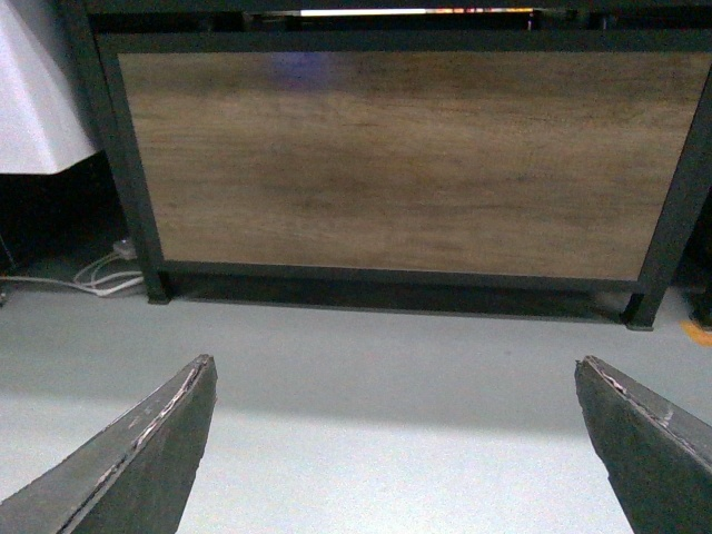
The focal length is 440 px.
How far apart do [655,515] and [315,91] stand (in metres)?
0.767

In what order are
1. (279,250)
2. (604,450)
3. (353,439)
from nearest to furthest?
(604,450), (353,439), (279,250)

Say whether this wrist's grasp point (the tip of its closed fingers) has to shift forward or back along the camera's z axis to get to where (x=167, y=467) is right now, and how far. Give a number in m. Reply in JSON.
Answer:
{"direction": "back", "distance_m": 0.022}

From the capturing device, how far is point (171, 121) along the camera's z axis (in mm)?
799

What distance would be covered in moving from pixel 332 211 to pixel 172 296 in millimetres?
476

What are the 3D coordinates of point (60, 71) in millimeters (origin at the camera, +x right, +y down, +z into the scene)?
(-528, -359, 783)

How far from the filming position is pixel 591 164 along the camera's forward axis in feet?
2.528

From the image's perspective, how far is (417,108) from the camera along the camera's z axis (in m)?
0.749

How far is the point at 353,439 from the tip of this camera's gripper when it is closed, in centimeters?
65.3

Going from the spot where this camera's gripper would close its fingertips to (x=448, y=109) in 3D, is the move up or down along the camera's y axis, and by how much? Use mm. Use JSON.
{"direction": "up", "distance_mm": 298}

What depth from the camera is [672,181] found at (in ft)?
2.514

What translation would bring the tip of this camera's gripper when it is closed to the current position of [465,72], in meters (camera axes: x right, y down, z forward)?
(0.170, -0.347, 0.615)

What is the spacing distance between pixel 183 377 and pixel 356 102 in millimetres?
736

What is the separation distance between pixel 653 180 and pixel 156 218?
944 millimetres

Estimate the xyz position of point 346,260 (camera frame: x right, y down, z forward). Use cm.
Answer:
(-2.0, -2.4, 91.2)

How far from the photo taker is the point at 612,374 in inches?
3.54

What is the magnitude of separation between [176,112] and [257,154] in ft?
0.521

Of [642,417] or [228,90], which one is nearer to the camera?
[642,417]

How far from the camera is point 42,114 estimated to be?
2.498 ft

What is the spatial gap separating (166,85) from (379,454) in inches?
28.16

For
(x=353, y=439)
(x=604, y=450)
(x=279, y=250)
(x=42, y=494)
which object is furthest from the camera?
(x=279, y=250)

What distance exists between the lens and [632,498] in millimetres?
83

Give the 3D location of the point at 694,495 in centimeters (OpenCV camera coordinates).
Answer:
(5.3, 3.5, 6.9)

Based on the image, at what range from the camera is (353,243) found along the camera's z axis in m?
0.892

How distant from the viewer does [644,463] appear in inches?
3.11

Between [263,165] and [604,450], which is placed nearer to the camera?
[604,450]
